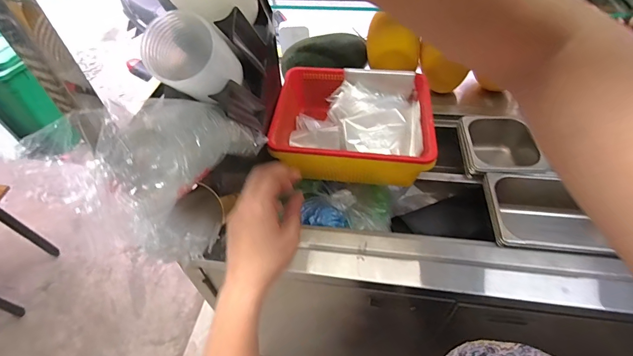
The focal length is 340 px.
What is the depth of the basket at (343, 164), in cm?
80.0
